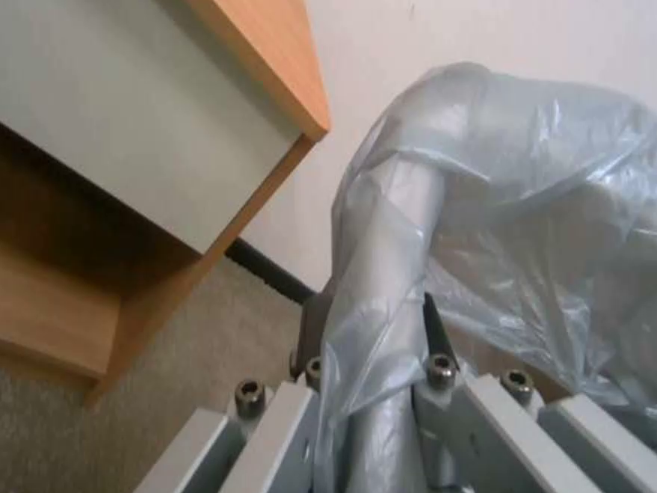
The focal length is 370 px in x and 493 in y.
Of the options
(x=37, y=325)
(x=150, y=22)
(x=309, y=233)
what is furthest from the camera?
(x=309, y=233)

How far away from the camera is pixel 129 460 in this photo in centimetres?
50.0

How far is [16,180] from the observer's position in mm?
464

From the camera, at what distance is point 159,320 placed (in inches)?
16.93

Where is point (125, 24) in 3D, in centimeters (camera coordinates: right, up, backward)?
(-13.6, 11.2, -24.5)

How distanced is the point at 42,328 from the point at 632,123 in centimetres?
55.1

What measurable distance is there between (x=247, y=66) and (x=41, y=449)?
430mm

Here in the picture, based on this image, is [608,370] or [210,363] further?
[210,363]

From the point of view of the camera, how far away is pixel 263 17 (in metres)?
0.302

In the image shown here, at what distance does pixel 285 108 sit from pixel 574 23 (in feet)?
2.087

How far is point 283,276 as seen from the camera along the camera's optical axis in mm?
893

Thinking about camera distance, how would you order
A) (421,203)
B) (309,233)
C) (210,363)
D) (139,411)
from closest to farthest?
(421,203) → (139,411) → (210,363) → (309,233)

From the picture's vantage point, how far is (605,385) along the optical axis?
0.168 meters

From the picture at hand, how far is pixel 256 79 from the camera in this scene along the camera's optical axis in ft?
0.917

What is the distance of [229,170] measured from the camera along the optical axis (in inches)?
12.76

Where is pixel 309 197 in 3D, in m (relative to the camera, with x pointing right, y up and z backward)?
(-0.040, 0.078, -0.785)

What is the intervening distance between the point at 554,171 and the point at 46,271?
0.544m

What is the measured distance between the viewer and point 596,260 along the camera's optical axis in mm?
157

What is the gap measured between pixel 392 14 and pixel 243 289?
506 mm

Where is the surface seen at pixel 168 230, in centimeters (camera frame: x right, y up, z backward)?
(-15.4, 1.2, -35.2)

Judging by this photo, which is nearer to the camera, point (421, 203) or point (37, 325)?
point (421, 203)

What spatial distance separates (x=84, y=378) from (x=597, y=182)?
0.559 meters

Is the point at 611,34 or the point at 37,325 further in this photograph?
the point at 611,34
